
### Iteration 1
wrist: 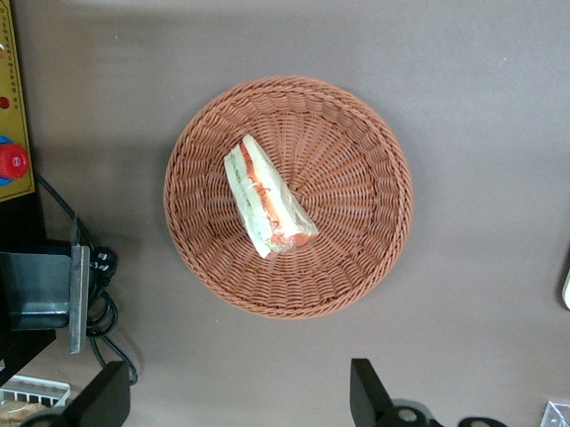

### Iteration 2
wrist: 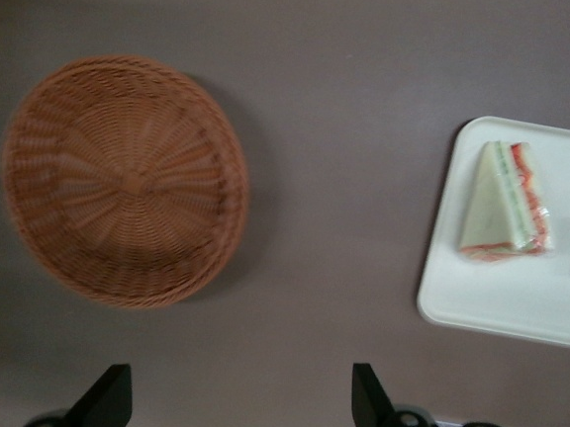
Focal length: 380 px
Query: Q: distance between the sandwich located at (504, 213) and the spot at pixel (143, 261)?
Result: Close to 441 mm.
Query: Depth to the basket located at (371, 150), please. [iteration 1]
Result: 453 mm.
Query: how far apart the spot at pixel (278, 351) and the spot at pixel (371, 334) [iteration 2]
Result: Just about 128 mm.
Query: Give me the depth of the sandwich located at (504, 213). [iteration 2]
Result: Close to 417 mm.
